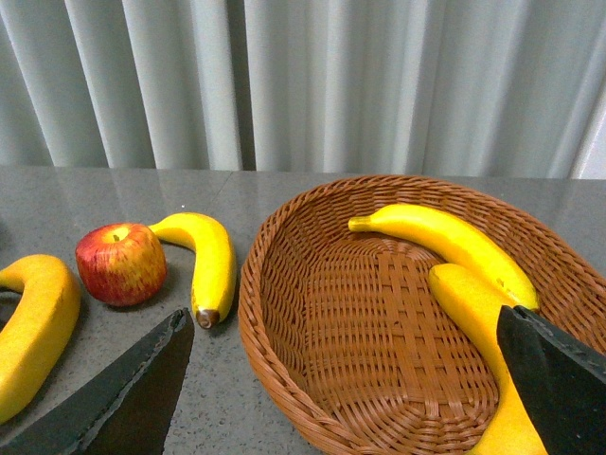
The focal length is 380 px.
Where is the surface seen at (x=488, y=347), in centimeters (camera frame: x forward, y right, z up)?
(25.9, 12.7, -8.0)

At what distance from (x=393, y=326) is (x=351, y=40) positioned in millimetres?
423

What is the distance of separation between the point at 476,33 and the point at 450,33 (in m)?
0.037

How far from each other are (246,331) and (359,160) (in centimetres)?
48.5

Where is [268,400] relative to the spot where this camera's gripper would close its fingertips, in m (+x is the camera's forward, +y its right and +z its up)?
(0.157, -0.032, -0.093)

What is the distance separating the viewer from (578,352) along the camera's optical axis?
0.257 ft

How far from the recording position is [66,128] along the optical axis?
2.088ft

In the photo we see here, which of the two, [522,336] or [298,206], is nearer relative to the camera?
[522,336]

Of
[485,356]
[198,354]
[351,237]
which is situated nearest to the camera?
[485,356]

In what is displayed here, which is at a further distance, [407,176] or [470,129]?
[470,129]

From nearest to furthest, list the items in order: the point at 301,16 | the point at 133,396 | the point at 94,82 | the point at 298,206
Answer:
1. the point at 133,396
2. the point at 298,206
3. the point at 301,16
4. the point at 94,82

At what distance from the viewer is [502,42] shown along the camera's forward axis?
0.535 meters

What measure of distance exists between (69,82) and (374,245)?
563 mm

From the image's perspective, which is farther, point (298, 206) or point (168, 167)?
point (168, 167)

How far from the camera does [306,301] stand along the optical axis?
327mm

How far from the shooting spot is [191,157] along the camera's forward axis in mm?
668

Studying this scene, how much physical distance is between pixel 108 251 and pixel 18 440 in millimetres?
280

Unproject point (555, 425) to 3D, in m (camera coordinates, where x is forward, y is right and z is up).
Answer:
(0.081, 0.054, -0.042)

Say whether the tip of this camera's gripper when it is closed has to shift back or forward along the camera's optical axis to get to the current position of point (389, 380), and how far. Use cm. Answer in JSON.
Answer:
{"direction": "forward", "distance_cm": 15.8}

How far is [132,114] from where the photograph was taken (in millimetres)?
633

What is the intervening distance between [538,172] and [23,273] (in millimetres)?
719

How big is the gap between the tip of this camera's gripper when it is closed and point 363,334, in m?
0.206

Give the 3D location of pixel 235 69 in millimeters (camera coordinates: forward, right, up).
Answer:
(573, -105, 248)

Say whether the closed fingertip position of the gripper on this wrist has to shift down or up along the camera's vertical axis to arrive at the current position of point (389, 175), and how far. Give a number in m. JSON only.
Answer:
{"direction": "up", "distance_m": 0.086}

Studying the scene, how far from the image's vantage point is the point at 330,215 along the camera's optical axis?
405 mm

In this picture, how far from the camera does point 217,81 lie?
570 millimetres

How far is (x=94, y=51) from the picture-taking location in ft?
1.850
